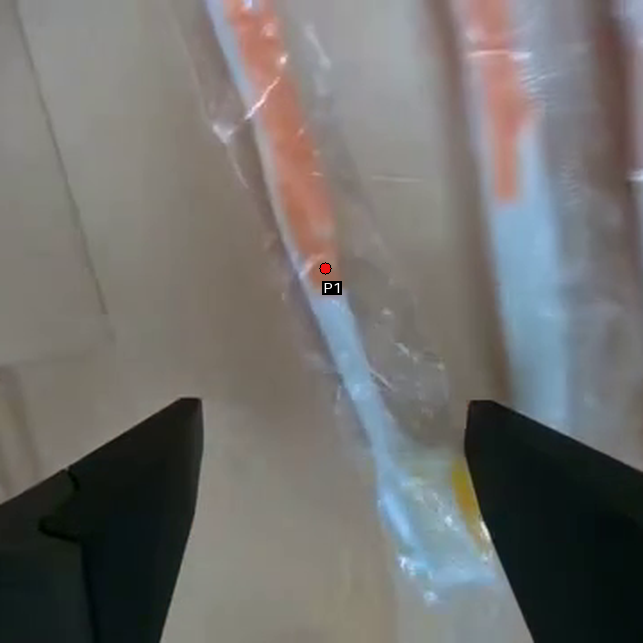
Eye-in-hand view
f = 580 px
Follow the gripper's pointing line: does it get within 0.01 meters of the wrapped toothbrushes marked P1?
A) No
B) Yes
A)

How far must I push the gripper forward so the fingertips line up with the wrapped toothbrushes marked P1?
0.010 meters

